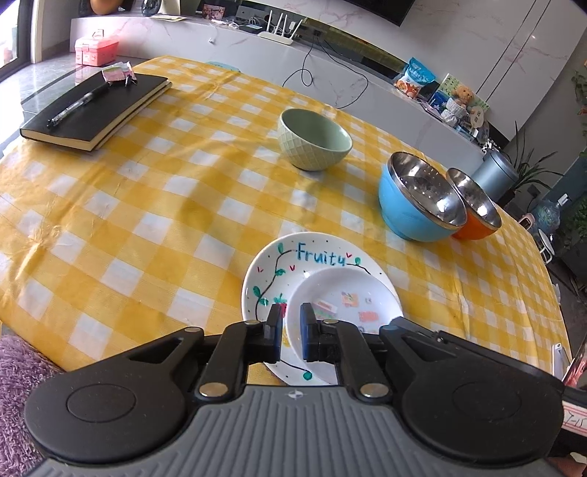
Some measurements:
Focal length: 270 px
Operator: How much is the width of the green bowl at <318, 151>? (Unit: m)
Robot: 0.09 m
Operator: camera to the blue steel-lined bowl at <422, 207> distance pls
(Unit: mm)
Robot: 269 mm
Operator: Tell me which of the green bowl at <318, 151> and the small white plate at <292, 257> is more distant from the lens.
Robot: The green bowl
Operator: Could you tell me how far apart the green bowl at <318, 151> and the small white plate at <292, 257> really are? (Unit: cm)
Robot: 13 cm
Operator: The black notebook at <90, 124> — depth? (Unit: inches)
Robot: 9 in
